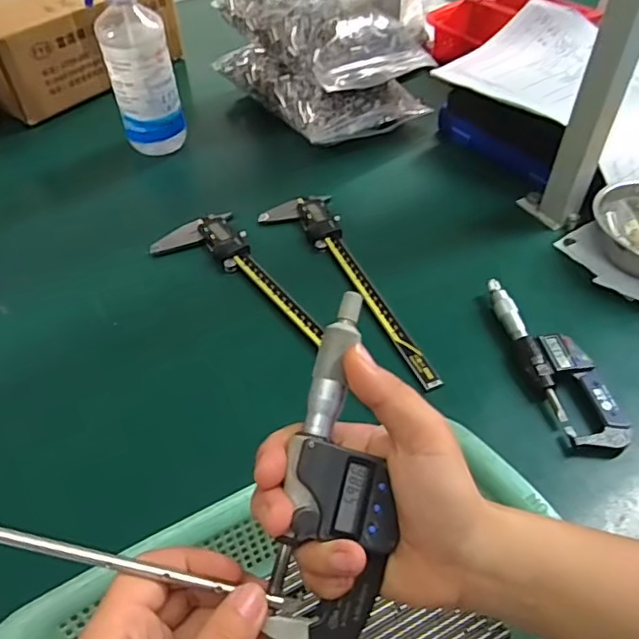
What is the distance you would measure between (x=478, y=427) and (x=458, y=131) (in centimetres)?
42.3

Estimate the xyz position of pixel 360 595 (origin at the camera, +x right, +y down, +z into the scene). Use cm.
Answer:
(1.8, 12.3, 24.6)

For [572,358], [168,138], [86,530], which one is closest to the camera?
[86,530]

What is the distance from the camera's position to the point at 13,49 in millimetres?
721

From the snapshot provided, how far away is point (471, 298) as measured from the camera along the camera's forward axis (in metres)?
0.55

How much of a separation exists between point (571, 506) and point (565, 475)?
0.02 metres

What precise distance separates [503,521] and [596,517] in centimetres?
19.9

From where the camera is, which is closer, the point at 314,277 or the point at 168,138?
the point at 314,277

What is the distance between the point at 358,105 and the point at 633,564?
61.1cm

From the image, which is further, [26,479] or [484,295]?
[484,295]

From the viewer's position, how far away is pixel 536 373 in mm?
457

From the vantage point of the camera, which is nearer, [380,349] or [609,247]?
[380,349]

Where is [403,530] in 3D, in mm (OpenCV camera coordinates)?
(37, 92, 242)

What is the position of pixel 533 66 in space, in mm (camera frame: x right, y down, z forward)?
(262, -307, 717)

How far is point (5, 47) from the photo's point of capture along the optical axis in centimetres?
71.4

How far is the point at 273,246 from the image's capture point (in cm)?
60.5

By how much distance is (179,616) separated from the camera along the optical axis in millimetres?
243

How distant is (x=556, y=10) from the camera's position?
0.76m

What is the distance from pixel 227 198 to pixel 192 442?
1.111 ft

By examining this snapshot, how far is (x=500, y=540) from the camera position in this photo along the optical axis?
0.759ft

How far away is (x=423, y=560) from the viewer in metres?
0.24

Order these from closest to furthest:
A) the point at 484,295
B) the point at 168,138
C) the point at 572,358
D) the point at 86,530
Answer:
the point at 86,530 < the point at 572,358 < the point at 484,295 < the point at 168,138
